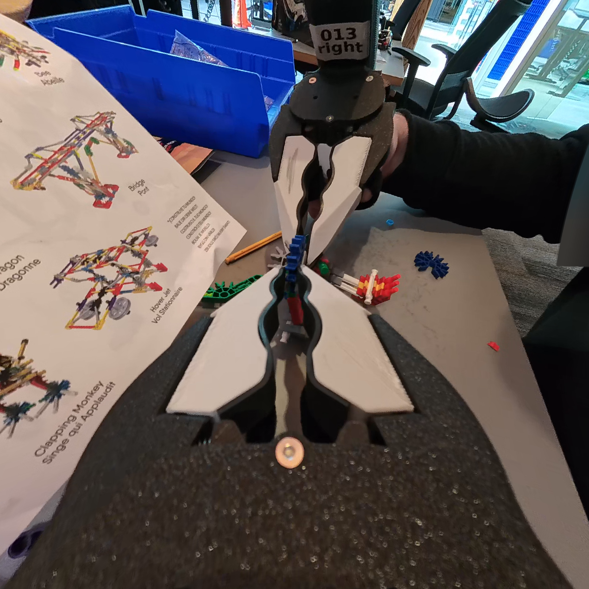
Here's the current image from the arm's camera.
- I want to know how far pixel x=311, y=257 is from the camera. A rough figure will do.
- 17 centimetres.
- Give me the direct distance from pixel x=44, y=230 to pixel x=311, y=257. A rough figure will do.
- 13 centimetres.
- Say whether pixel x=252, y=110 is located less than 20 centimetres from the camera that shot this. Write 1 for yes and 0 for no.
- 0
